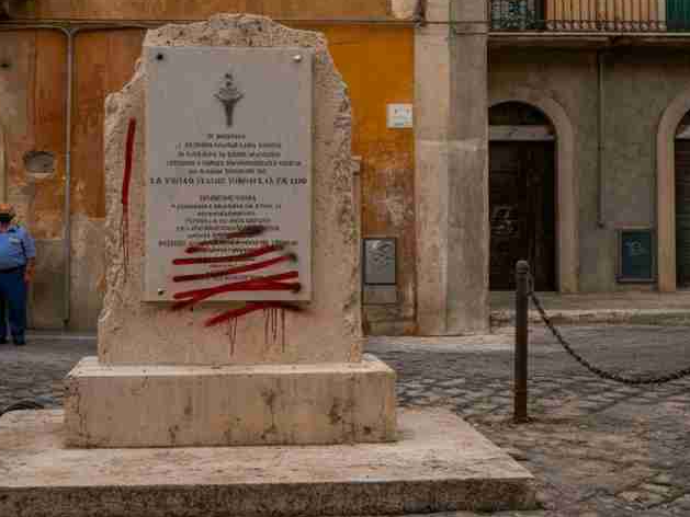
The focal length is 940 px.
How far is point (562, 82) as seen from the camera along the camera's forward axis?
623 inches

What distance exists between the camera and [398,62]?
11.7 meters

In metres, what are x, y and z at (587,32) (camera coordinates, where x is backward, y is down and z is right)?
(-15.01, -3.52, 3.73)

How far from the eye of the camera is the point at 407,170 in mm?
11756

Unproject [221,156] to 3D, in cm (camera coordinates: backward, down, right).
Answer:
(-483, -53, -64)

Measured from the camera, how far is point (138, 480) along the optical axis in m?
4.07

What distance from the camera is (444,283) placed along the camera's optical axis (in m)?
11.7

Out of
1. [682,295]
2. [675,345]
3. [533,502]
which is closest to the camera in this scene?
[533,502]

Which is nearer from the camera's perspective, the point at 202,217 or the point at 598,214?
the point at 202,217

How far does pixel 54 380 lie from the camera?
7.86 metres

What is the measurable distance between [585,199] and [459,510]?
40.2ft

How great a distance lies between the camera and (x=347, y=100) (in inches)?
201

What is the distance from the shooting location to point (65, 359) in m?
9.20

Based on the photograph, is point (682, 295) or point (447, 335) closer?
point (447, 335)

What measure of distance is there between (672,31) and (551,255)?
4000 millimetres

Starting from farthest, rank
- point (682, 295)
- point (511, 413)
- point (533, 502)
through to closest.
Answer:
point (682, 295) > point (511, 413) > point (533, 502)

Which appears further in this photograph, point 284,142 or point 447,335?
point 447,335

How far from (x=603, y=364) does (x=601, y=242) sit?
690cm

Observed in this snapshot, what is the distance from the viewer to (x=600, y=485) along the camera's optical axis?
474cm

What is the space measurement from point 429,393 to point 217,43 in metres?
3.62

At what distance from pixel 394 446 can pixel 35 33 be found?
8547mm

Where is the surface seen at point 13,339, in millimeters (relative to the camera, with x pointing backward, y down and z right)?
(-10352, 910, -3725)

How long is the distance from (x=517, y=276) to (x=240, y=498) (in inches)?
110
